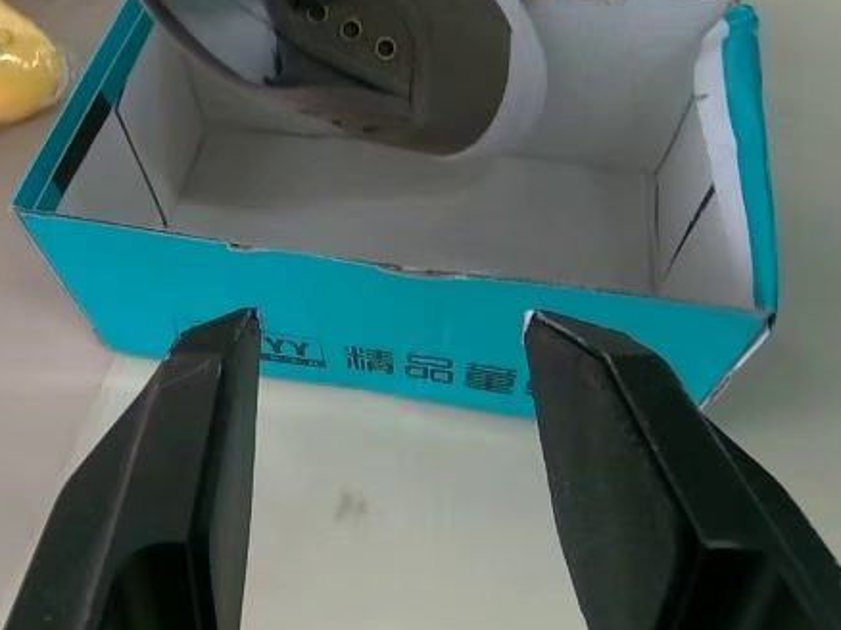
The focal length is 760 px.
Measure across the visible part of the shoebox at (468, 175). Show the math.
True size ~ 22.0 cm
Opposite edges: (17, 195), (767, 163)
Apparent size = sqrt((767 - 17)**2 + (195 - 163)**2) = 751 px
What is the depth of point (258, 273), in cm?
21.7
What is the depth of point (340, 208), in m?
0.307
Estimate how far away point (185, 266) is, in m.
0.224
